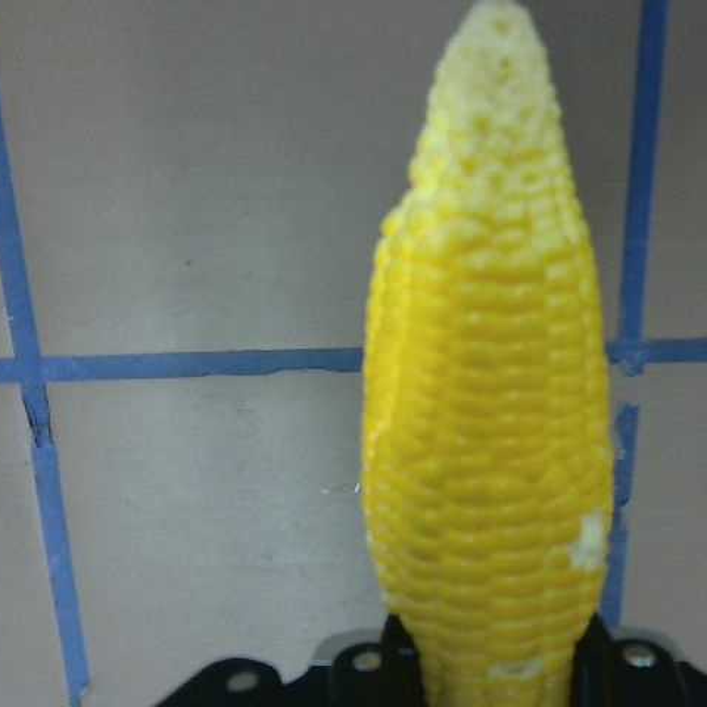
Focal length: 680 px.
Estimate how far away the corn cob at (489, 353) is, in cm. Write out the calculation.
Actual size ≈ 4.0 cm
Endpoints: (366, 353), (603, 353)
Apparent size = 603 - 366 = 237 px
Depth = focal length × actual size / apparent size = 680 × 4.0 / 237 = 11.5 cm
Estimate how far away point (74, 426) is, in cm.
28.9
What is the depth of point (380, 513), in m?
0.118
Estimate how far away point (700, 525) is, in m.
0.322
